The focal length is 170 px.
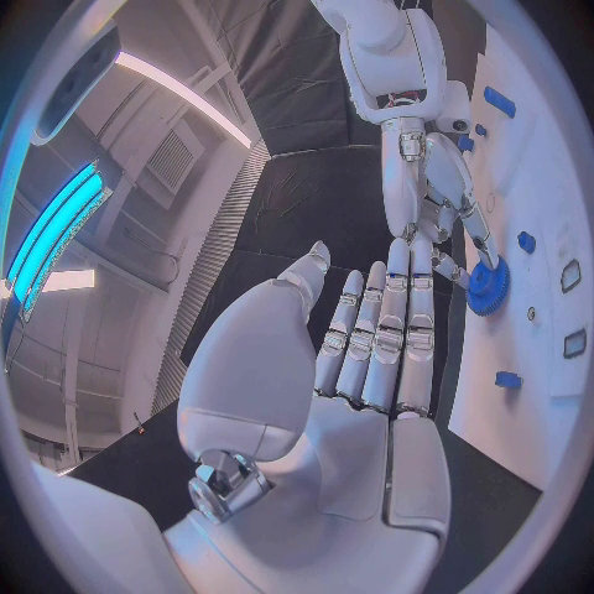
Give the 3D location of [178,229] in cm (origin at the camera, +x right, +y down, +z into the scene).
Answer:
(-137.2, -62.6, 156.5)

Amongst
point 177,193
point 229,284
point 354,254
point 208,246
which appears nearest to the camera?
point 354,254

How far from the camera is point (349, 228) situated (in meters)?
0.820

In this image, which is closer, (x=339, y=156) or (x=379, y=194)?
(x=379, y=194)

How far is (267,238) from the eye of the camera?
1.010 m

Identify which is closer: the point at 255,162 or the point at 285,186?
the point at 285,186

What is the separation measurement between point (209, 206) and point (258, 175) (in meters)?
0.641

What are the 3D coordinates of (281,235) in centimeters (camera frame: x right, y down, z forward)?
(-11.0, -29.9, 97.2)

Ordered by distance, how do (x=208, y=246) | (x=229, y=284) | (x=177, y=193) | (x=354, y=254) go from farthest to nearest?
1. (x=177, y=193)
2. (x=208, y=246)
3. (x=229, y=284)
4. (x=354, y=254)

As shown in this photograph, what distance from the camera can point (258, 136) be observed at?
1.650 meters

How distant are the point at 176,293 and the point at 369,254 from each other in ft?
5.313

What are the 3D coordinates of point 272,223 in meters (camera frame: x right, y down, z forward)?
(-0.173, -0.385, 1.030)

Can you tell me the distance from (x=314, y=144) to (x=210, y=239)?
3.561 ft

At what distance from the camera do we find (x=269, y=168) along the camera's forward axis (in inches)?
49.16

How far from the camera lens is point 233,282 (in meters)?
1.000

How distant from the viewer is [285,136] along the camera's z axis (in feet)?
3.731

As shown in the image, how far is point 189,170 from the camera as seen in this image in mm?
1683

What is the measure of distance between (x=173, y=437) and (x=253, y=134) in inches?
94.36

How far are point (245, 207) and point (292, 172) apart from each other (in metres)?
0.439

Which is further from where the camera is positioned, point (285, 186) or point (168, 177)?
point (168, 177)

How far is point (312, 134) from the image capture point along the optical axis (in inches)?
41.47

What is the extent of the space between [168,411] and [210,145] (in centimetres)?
257.4

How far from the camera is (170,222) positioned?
162.0 cm
